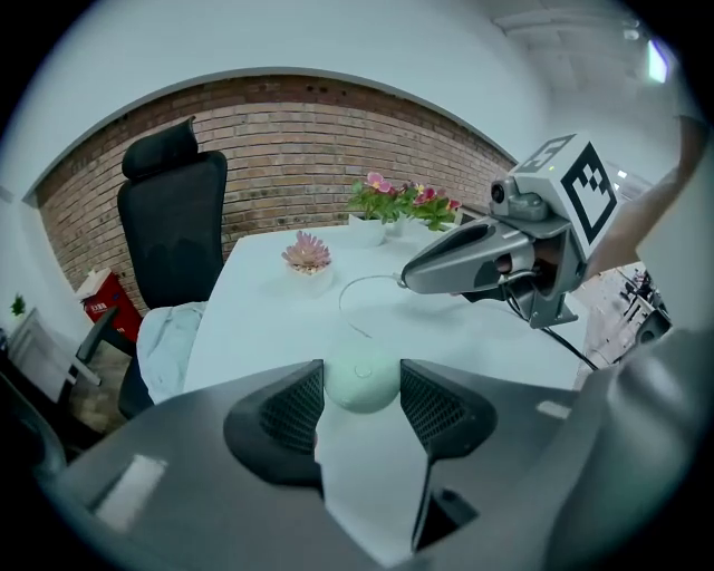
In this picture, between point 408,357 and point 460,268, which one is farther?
point 408,357

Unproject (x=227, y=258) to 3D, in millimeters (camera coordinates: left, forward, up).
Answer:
(836, 898, 154)

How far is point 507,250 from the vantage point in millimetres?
95

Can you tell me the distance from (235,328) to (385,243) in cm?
34.8

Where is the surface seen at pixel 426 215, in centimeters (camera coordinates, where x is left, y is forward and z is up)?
(-13.4, 31.0, 13.3)

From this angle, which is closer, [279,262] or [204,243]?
[279,262]

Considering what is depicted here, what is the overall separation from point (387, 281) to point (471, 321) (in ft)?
0.47

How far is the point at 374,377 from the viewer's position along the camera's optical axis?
0.09 metres

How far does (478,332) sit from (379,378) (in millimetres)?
179

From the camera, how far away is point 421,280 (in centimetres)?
13.7

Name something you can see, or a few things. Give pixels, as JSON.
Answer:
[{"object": "black office chair", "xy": [173, 219]}, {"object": "red-brick wall", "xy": [312, 122]}]

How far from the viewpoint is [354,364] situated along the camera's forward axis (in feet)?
0.31

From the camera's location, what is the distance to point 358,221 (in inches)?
13.28

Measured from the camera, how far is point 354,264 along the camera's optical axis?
0.31 m

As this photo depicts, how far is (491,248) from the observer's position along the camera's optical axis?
0.10 meters

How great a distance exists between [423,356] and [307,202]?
3.355ft

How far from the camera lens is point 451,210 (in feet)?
0.96

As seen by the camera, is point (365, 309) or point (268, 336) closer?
point (268, 336)
